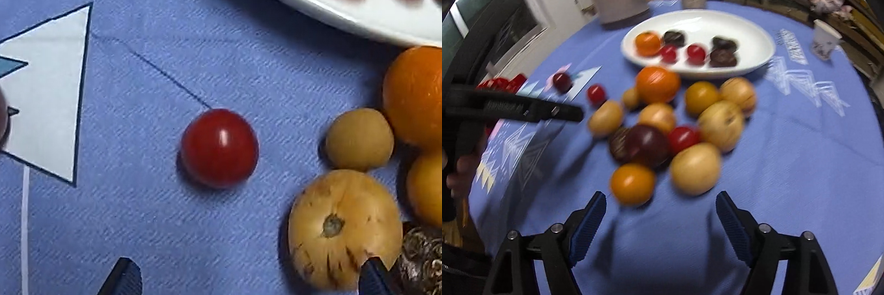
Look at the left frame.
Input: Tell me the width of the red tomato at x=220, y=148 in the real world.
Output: about 3.1 cm
